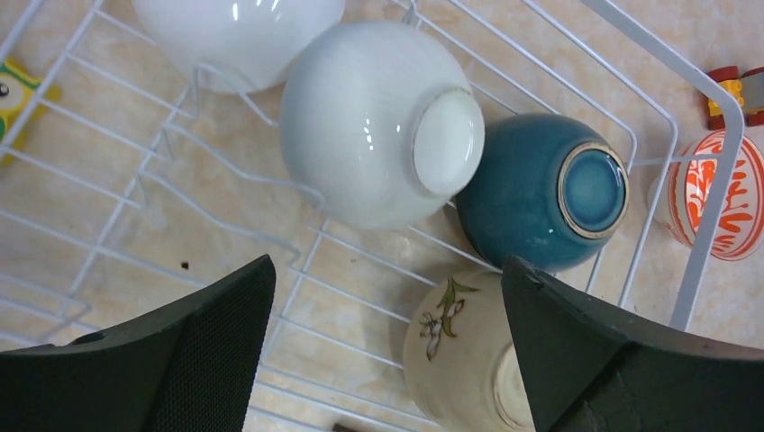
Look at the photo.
<question>What's the distance from my viewpoint to the white bowl seen at 378,121 in centimetres? Just the number.</question>
<answer>17</answer>
<question>Tell me how wide the white bowl seen at 378,121 is. [centimetres] Just the number.</question>
<answer>10</answer>
